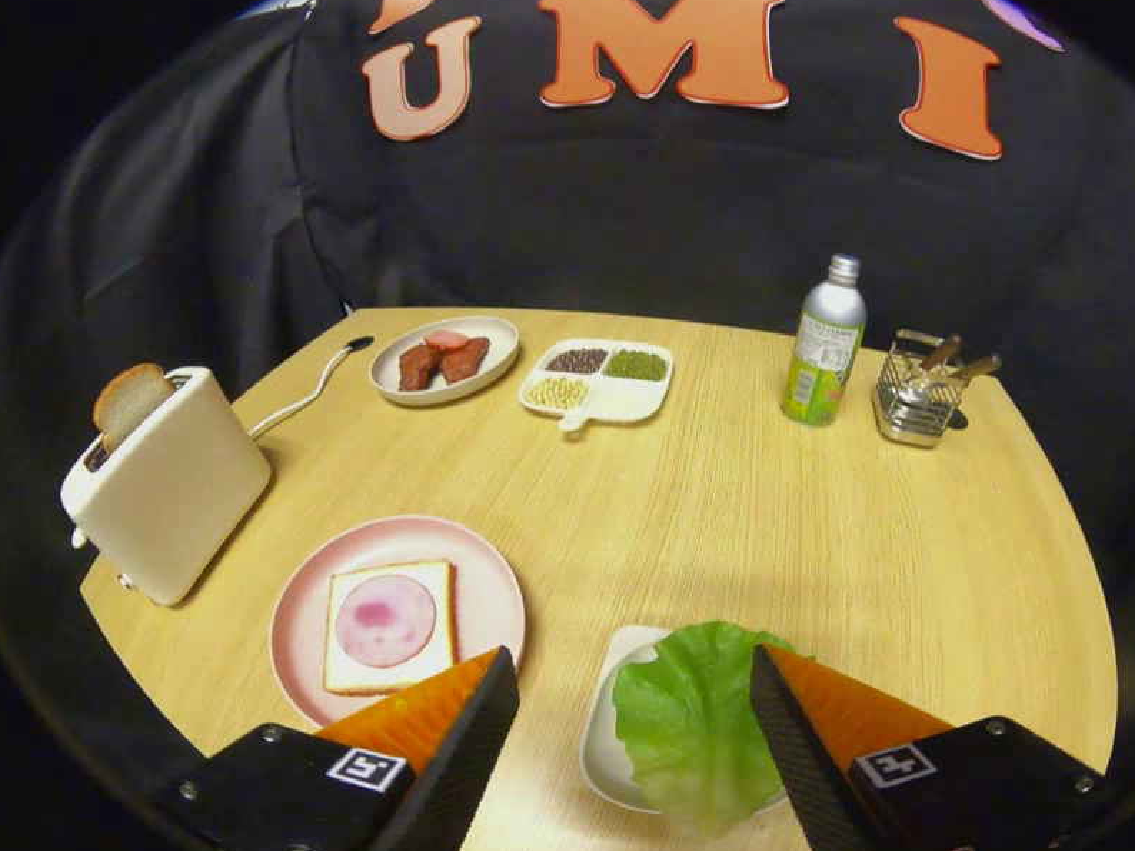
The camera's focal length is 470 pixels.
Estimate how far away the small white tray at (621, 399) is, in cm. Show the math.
Actual span ≈ 16.7 cm
Edge pixels: (521, 386), (668, 386)
Span in pixels = 668 - 521 = 147 px
Depth = focal length × actual span / span in pixels = 470 × 16.7 / 147 = 53.4 cm
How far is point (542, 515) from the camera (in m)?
0.389
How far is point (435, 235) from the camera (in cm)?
77.4
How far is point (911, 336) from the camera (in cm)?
47.6
